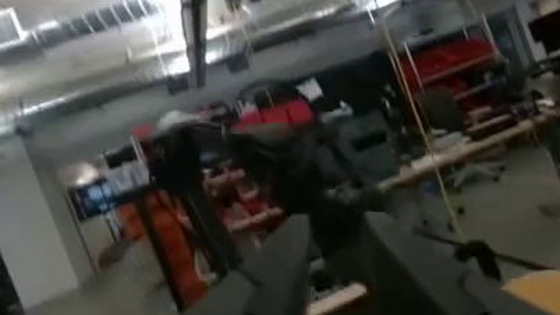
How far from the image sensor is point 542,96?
2.879 metres

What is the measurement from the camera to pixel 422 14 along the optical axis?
16.029 feet

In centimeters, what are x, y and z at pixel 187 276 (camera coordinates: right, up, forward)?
(-54.6, -70.4, 268.2)

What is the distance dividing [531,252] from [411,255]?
2995 millimetres

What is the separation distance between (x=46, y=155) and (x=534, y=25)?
18.001 ft

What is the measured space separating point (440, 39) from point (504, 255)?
2.898 m

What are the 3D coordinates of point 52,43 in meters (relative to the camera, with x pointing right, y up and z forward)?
(-2.060, 1.028, 4.097)

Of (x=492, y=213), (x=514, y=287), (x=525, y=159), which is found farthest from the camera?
(x=525, y=159)

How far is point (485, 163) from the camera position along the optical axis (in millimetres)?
4794

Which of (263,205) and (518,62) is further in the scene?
(518,62)

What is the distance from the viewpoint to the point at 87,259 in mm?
4960

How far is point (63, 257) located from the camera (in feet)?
16.192

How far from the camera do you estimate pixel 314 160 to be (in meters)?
0.545

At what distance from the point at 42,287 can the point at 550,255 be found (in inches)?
190.06

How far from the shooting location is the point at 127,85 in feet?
15.829

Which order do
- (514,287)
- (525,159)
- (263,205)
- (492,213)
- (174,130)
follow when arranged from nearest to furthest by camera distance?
(514,287)
(174,130)
(263,205)
(492,213)
(525,159)

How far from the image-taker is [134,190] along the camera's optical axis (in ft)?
9.310

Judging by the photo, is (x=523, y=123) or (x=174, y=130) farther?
(x=523, y=123)

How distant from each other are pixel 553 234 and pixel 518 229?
0.265 metres

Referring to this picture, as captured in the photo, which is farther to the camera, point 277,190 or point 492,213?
point 492,213

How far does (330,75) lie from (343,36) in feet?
1.522

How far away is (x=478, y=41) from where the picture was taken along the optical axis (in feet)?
16.046

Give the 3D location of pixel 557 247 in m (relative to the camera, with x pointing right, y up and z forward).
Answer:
(1.629, -0.527, 2.588)
